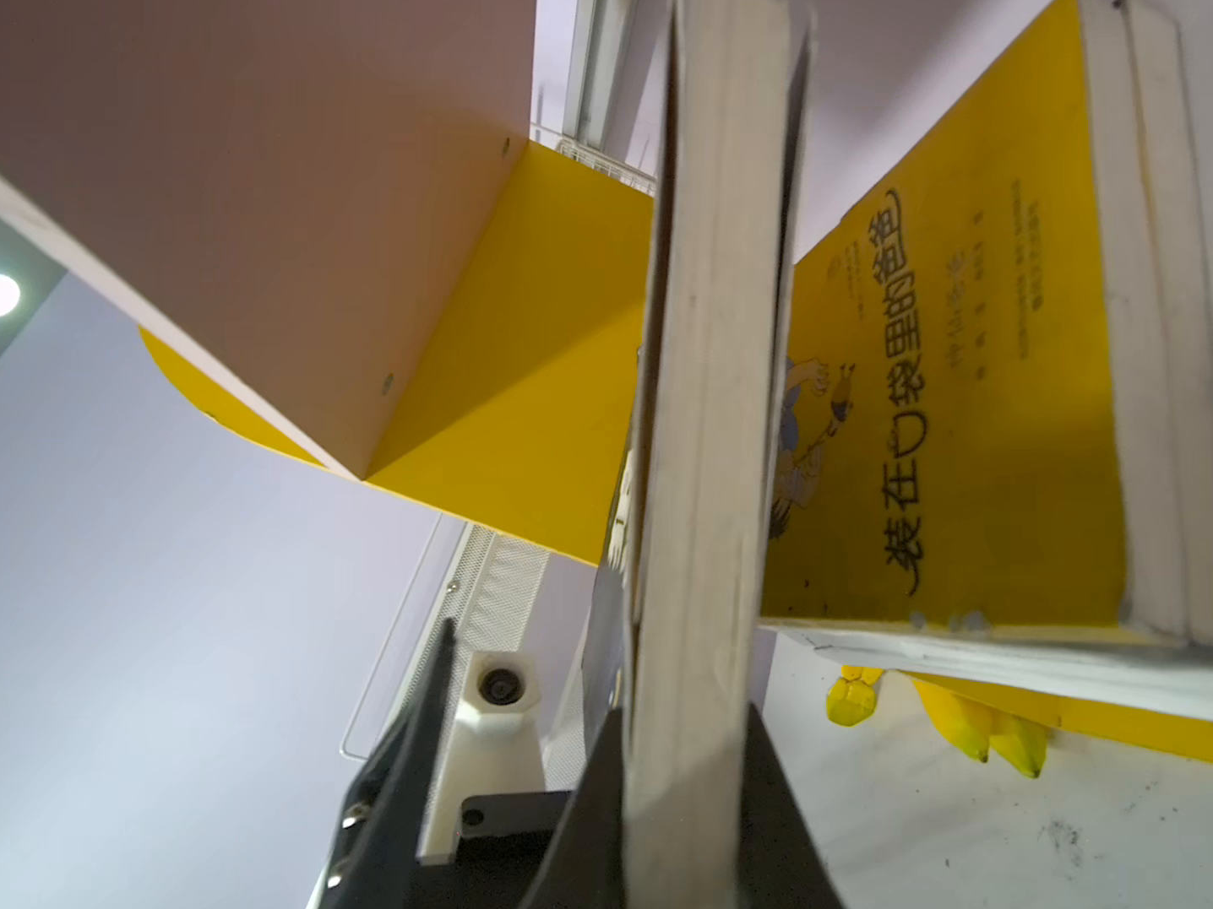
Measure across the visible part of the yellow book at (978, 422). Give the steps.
Actual size ≈ 14.3 cm
Edges: (975, 634), (984, 74)
Size in the image = √((984 − 975)² + (634 − 74)²) = 560 px
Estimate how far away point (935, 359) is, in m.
0.154
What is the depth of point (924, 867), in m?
0.388
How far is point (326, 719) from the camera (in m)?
0.605
